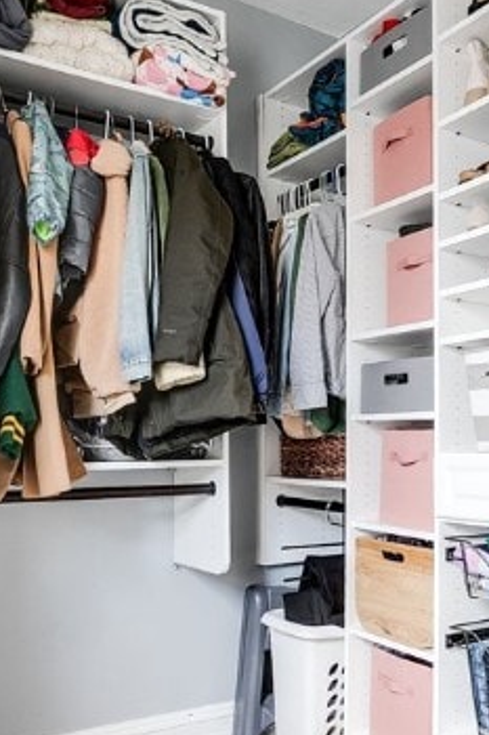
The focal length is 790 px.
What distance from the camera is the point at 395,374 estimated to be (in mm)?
2057

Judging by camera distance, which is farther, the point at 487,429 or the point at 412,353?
the point at 412,353

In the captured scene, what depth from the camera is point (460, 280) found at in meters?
1.94

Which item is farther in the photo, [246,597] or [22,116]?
[246,597]

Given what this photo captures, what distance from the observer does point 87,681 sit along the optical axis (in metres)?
2.26

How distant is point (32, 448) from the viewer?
1.83m

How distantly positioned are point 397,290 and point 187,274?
0.59 meters

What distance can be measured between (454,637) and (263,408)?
762mm

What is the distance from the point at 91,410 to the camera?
199 cm

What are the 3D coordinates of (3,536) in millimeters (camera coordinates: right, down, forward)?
(-658, 467, 2180)

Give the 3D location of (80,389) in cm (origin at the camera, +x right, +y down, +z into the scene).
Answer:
(-41, 6, 201)

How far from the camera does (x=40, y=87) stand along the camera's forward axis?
215 cm

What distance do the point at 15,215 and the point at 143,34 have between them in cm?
75

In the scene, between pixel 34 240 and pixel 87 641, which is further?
pixel 87 641

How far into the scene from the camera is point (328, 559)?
234 centimetres

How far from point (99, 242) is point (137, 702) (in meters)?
1.35

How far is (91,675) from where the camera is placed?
2265 millimetres

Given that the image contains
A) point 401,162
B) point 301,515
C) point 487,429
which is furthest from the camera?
point 301,515

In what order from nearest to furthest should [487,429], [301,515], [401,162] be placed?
[487,429] → [401,162] → [301,515]

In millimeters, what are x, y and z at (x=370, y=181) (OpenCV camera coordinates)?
(358, -518, 2247)

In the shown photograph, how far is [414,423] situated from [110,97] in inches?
48.7

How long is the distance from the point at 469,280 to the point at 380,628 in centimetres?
92

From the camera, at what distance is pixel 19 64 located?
6.61 ft
